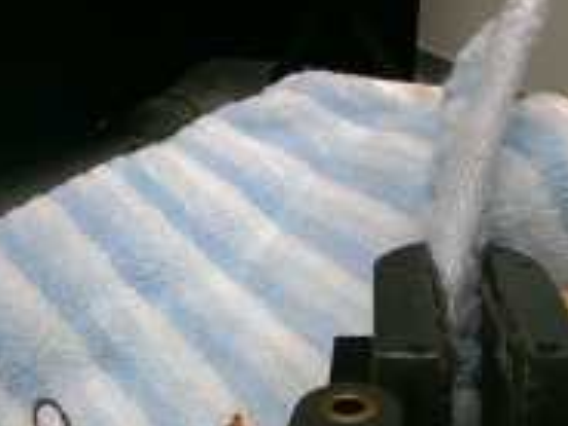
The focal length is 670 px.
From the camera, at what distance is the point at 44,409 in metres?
0.153

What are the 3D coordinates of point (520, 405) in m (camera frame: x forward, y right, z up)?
(0.072, 0.027, -0.022)

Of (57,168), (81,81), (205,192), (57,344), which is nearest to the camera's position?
(57,344)

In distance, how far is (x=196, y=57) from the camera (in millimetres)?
1534

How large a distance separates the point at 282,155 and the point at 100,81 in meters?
1.319

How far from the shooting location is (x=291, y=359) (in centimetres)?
14.5

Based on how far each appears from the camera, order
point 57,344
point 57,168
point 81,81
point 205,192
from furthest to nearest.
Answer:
1. point 57,168
2. point 81,81
3. point 205,192
4. point 57,344

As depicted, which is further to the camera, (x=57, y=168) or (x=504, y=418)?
(x=57, y=168)

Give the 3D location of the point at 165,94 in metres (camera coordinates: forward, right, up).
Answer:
(1.603, -0.260, 0.266)

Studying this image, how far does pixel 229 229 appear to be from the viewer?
18.0 centimetres

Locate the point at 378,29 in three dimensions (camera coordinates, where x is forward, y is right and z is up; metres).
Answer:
(1.429, 0.202, 0.386)

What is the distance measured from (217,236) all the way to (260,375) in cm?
4.6

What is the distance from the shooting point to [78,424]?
0.149 metres

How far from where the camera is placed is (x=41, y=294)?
0.561 feet

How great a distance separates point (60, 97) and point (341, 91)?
130.3 centimetres

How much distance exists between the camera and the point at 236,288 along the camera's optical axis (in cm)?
16.9

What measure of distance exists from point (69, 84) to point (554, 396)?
1.427 metres

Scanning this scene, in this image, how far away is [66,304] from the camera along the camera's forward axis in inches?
6.73

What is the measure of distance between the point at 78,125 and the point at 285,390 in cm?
140.0

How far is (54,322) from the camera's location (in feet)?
0.548

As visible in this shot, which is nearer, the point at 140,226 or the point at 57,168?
the point at 140,226

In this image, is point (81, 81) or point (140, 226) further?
point (81, 81)

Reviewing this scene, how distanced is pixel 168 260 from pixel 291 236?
3.2 cm
